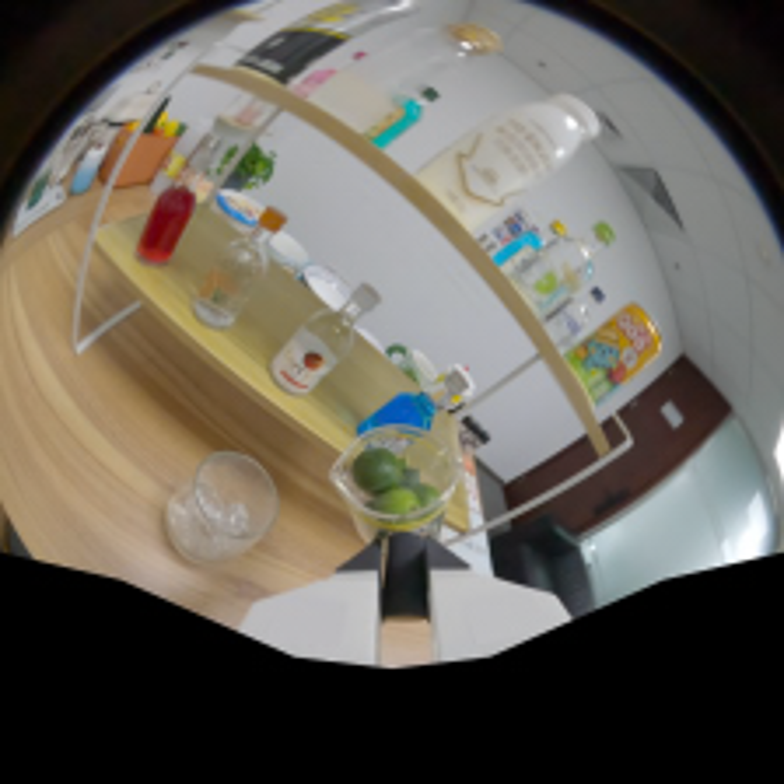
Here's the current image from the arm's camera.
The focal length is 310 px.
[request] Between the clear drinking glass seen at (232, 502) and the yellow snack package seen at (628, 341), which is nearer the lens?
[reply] The yellow snack package
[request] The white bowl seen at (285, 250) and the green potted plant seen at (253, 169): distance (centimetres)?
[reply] About 86.0 centimetres
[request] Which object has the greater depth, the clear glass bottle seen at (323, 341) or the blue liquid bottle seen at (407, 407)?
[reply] The blue liquid bottle
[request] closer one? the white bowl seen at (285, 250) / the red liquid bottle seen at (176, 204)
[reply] The red liquid bottle
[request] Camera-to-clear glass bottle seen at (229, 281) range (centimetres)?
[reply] About 17.4 centimetres
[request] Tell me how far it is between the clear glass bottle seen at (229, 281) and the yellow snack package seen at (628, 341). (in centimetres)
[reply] About 29.7 centimetres
